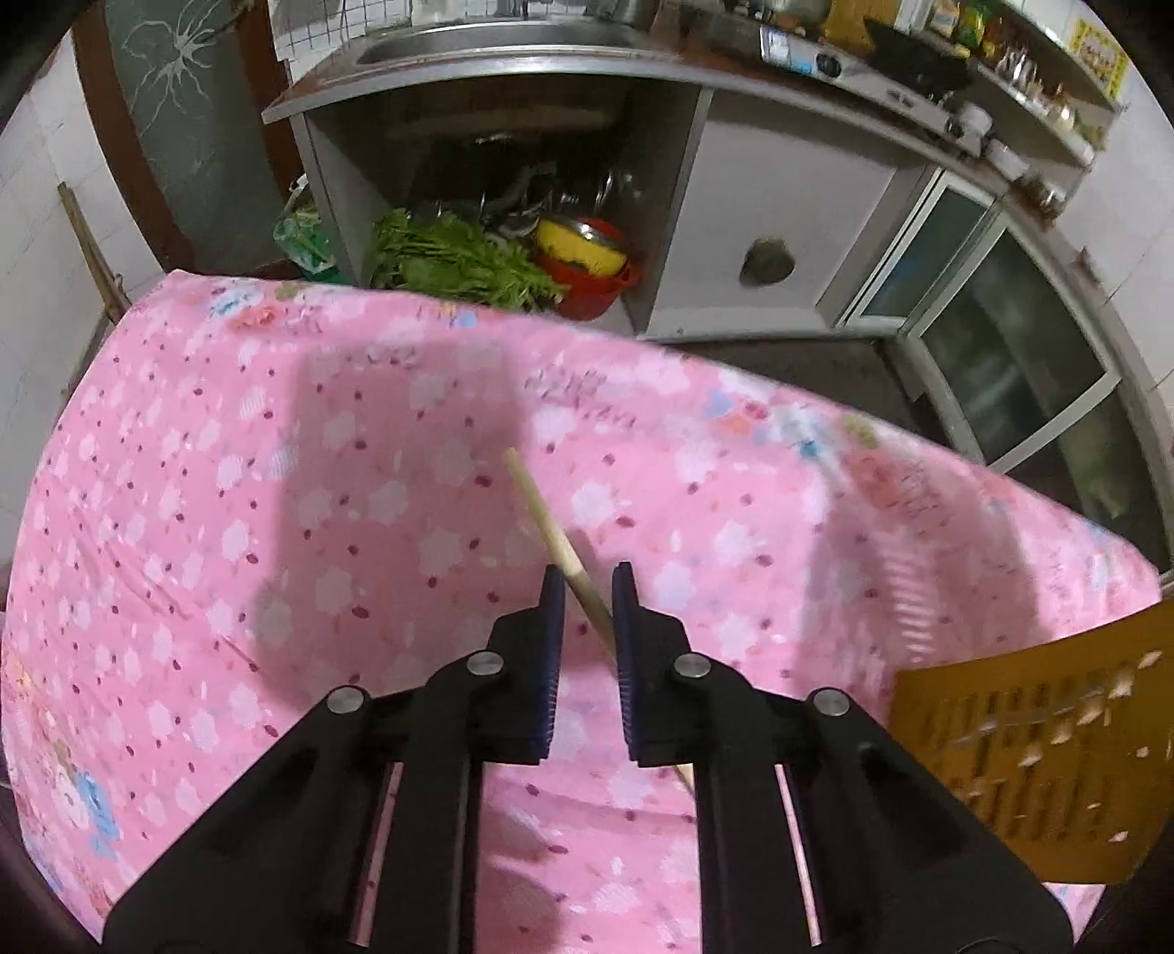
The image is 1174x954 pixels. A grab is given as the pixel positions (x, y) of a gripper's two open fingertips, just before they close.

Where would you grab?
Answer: [[492, 521], [568, 489]]

